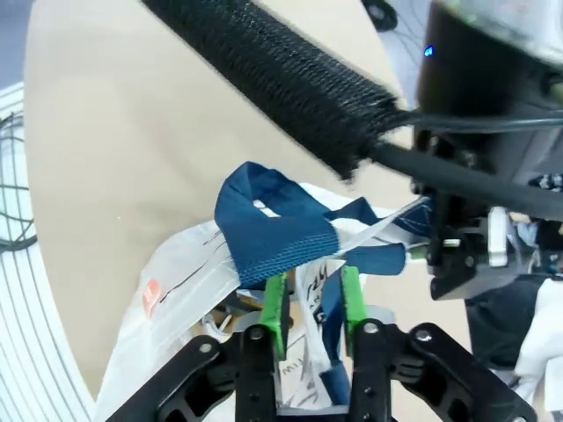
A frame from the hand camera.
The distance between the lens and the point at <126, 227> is 35 centimetres.
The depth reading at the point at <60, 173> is 33 centimetres.
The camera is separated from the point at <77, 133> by 34 centimetres.
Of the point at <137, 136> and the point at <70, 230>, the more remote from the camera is the point at <137, 136>.
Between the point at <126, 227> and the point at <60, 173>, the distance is 12 centimetres.
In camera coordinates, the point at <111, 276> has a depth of 33 centimetres.
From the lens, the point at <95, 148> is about 35 centimetres away.
